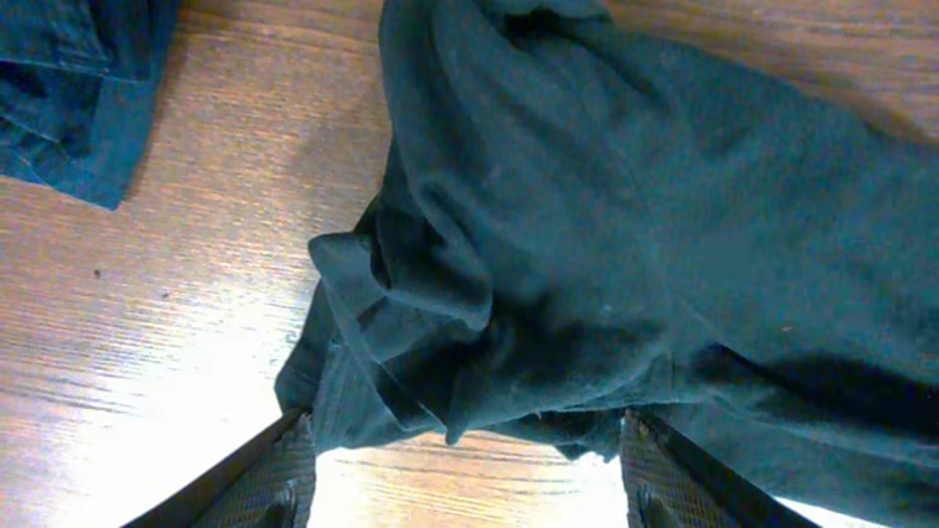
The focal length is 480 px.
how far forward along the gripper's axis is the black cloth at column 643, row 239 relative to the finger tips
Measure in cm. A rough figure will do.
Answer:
8 cm
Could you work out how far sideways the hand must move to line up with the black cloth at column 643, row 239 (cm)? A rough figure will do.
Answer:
6 cm right
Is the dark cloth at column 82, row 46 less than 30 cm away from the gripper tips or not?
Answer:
yes
